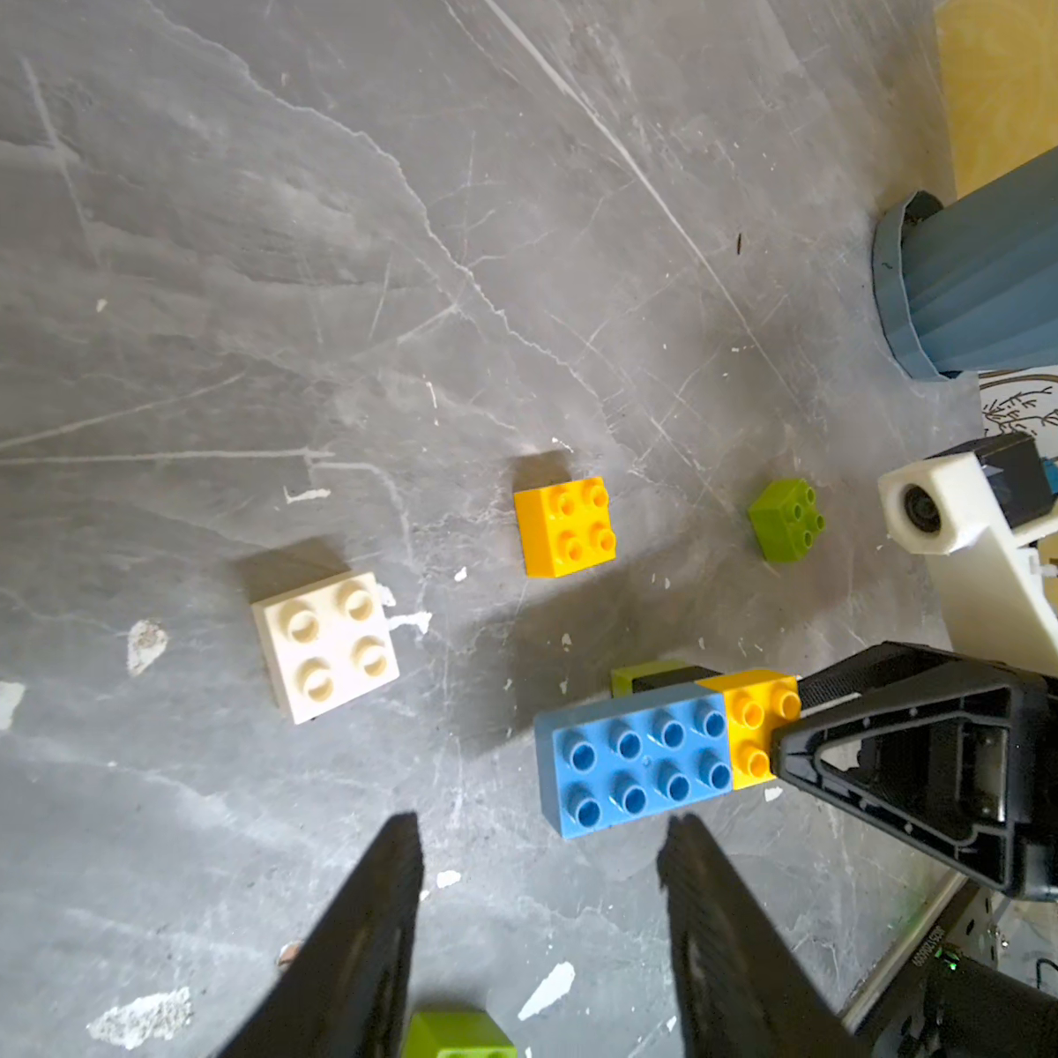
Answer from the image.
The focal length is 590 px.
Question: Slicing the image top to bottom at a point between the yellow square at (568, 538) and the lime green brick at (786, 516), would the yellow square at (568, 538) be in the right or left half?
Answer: left

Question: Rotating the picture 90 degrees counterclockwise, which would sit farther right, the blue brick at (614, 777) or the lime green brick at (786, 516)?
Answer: the blue brick

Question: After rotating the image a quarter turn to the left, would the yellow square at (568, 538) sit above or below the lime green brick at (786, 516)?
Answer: below

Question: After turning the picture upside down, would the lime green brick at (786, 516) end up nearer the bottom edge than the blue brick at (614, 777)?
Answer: yes

